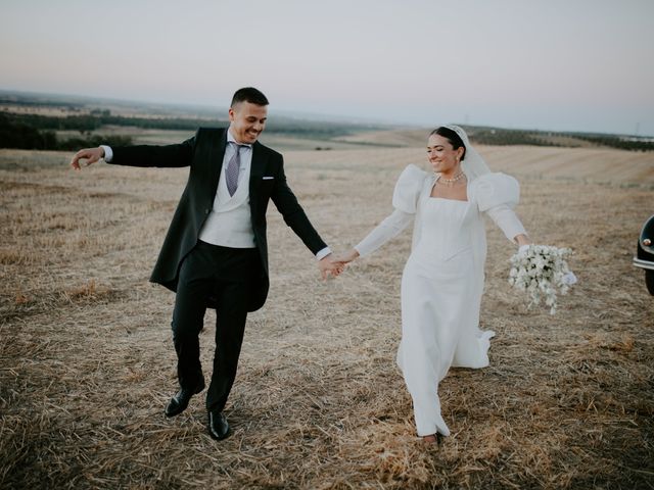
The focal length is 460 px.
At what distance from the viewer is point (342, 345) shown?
5820mm

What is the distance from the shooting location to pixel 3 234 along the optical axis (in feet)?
34.2

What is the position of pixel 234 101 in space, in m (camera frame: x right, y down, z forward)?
(-0.76, -1.18, 3.80)

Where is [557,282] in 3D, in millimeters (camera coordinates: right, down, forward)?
(1912, 309, 3820)

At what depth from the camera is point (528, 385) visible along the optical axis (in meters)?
4.93

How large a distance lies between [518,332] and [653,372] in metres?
1.56

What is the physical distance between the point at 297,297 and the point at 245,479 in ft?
13.7

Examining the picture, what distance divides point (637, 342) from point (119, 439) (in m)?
6.21

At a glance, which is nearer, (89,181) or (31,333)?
(31,333)

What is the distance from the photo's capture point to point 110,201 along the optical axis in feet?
51.2

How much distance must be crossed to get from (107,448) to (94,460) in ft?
0.50

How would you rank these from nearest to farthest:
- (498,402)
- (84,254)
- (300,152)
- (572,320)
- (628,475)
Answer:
1. (628,475)
2. (498,402)
3. (572,320)
4. (84,254)
5. (300,152)

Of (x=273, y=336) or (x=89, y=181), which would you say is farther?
(x=89, y=181)

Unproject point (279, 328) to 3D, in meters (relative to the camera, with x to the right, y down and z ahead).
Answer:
(-0.66, 1.15, 6.37)

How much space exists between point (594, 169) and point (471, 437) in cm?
3832

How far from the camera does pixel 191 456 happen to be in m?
3.70

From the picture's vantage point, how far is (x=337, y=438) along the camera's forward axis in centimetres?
397

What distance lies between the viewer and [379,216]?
1491 centimetres

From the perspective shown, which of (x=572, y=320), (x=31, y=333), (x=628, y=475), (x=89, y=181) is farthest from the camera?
(x=89, y=181)

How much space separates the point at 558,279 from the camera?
382 cm

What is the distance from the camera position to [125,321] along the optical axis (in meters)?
6.31

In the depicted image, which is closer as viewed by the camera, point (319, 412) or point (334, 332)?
point (319, 412)

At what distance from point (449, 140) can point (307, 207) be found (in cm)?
1228
